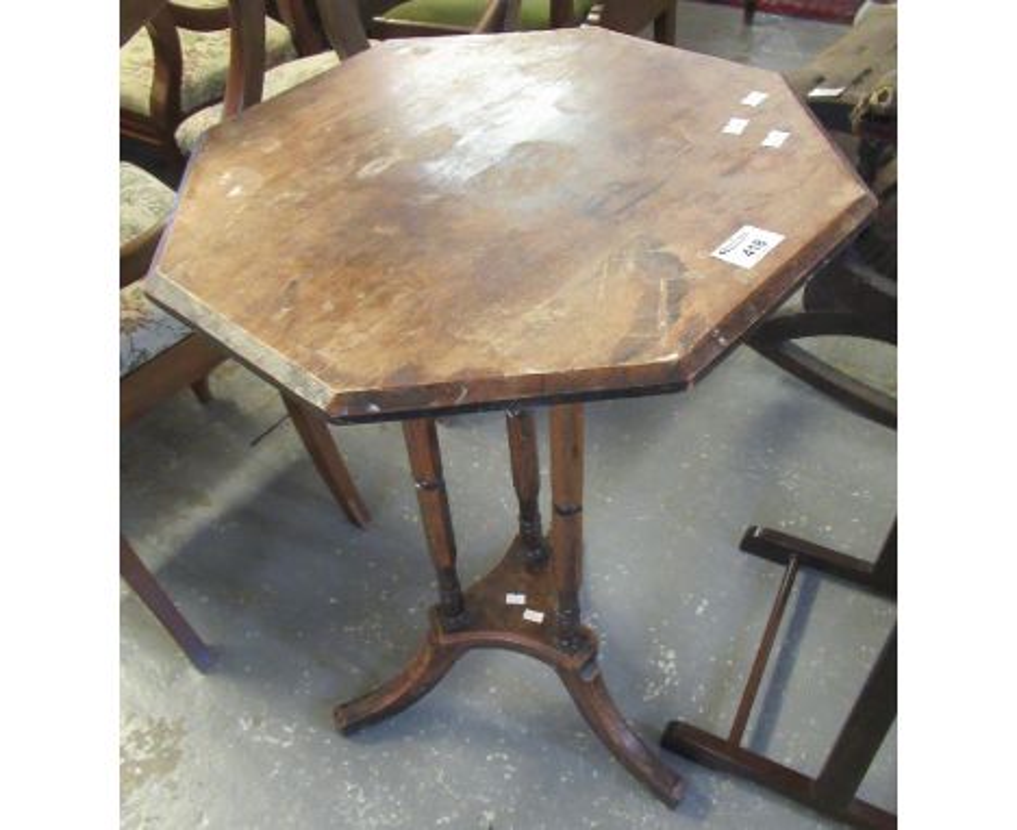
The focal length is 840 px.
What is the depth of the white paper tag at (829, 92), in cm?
174.7
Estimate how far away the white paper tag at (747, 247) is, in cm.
78.8
